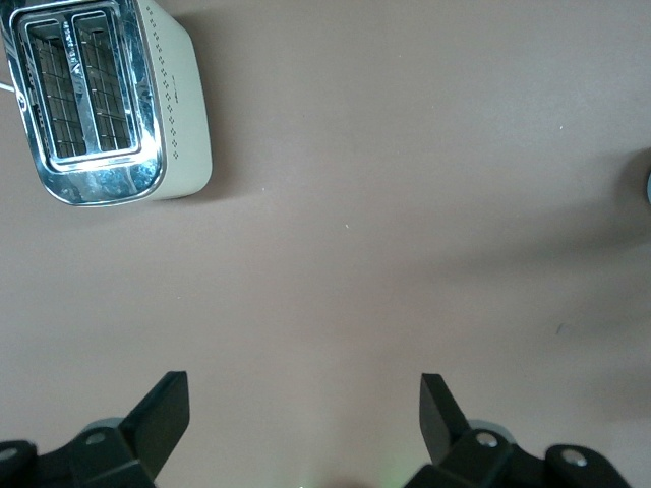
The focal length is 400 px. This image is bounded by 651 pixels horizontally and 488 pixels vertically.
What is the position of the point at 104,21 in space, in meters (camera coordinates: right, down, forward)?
(-0.241, -0.243, 0.419)

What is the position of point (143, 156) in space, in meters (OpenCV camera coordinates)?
(-0.203, -0.102, 0.432)

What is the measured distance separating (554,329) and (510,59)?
413 mm

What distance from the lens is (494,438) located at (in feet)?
0.353

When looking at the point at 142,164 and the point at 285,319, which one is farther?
the point at 285,319

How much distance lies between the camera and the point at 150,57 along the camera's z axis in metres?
0.422

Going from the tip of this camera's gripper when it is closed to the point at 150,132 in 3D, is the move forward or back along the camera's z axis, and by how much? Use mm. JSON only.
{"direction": "forward", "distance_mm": 265}

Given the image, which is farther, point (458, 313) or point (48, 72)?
point (458, 313)

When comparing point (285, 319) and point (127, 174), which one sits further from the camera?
point (285, 319)

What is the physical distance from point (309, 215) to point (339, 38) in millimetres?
258

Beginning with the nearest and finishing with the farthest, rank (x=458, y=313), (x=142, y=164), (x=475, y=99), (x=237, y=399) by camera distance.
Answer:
(x=142, y=164) → (x=475, y=99) → (x=458, y=313) → (x=237, y=399)

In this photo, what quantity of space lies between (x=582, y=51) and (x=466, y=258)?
33.0 centimetres

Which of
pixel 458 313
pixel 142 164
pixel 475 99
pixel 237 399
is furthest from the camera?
pixel 237 399

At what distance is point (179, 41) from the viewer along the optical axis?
50.4cm

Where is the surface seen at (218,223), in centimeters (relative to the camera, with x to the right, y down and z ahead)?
(-17.3, -3.9, 61.6)

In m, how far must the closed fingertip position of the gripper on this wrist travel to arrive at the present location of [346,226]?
0.454

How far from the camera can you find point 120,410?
68.1 cm

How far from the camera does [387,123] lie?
1.895ft

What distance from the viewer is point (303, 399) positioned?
25.91 inches

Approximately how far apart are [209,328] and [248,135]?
316mm

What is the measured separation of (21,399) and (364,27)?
83.6 centimetres

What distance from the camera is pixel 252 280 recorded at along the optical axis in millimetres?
629

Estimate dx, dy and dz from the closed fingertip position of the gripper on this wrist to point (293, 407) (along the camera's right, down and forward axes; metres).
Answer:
(-0.049, 0.205, 0.497)

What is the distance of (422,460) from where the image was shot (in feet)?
2.183

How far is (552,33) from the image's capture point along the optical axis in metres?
0.545

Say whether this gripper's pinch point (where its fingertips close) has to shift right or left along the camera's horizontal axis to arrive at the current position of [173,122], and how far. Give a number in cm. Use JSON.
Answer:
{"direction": "left", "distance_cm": 17.0}

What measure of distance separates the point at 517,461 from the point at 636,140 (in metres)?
0.640
